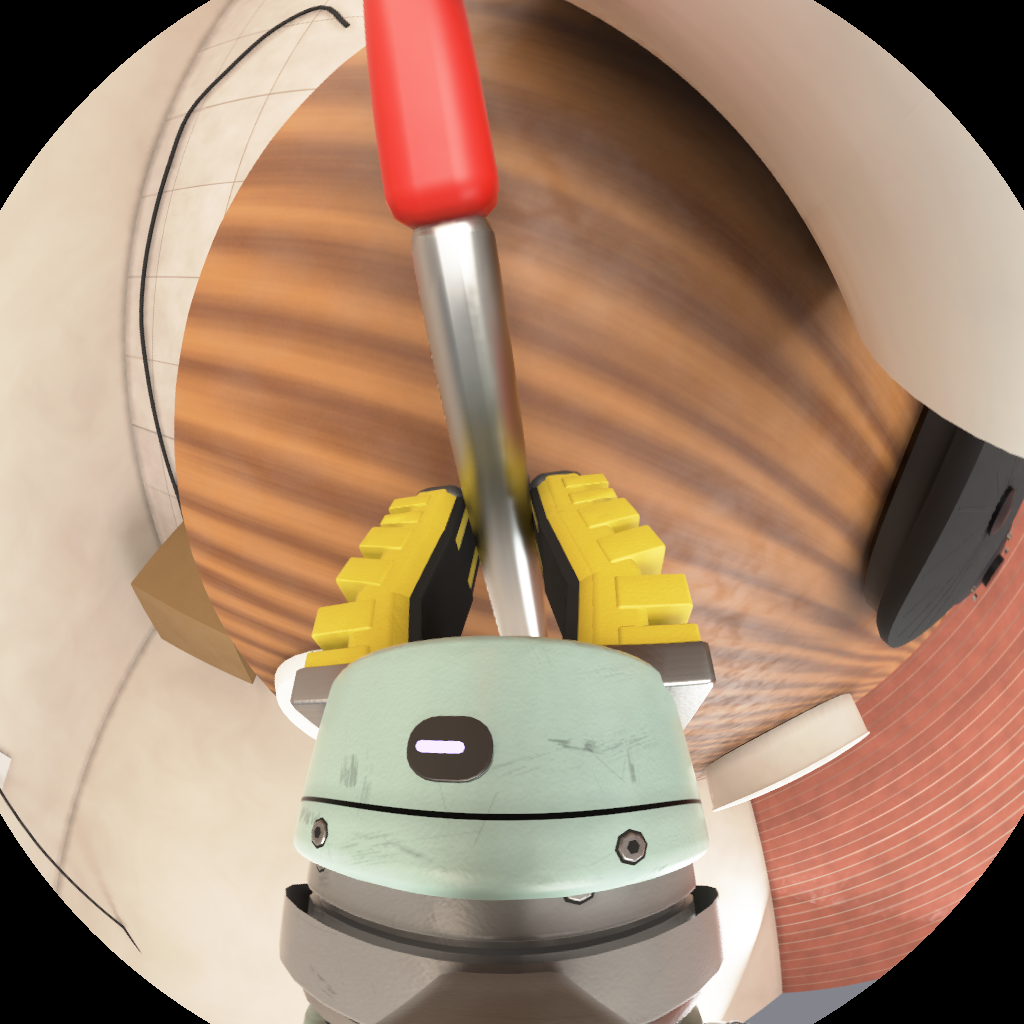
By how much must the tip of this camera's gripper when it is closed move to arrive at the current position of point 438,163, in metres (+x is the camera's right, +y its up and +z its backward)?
(-0.013, 0.083, 0.068)

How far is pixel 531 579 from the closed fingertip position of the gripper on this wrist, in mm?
22

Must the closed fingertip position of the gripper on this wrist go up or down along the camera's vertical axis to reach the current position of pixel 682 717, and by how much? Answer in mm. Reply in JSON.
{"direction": "down", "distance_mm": 32}

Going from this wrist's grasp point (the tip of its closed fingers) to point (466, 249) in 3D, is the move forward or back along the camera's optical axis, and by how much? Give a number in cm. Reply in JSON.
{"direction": "back", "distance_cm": 5.1}

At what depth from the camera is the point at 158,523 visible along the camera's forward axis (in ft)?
3.675

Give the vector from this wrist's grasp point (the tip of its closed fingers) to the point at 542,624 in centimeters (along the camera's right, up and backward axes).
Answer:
(1.6, -4.0, -2.9)

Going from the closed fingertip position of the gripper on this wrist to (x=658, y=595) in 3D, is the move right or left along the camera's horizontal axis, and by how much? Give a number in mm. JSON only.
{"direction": "right", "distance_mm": 32}

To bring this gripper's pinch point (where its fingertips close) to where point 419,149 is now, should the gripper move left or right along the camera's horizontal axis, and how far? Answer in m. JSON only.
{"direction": "left", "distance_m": 0.017}

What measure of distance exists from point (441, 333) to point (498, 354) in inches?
0.60

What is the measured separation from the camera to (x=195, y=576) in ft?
3.113

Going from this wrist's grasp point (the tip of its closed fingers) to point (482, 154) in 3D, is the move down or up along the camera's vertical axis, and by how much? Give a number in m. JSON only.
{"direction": "up", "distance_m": 0.088}

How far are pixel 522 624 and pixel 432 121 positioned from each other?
0.540 ft

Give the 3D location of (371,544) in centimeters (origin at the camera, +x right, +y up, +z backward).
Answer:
(-3.9, -0.9, -9.4)

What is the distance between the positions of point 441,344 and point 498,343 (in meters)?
0.014

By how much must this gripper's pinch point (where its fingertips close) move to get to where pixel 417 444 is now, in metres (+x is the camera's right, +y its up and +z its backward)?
(-0.049, 0.045, -0.071)

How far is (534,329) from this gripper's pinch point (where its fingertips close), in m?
0.103

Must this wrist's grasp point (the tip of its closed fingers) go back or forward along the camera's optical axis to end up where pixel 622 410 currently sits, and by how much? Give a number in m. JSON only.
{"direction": "forward", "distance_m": 0.061}

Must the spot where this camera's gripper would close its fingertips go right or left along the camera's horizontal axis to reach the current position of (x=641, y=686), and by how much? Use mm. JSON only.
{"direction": "right", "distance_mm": 21}

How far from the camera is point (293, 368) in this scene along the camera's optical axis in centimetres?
15.9

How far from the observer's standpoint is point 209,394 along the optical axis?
0.160 m
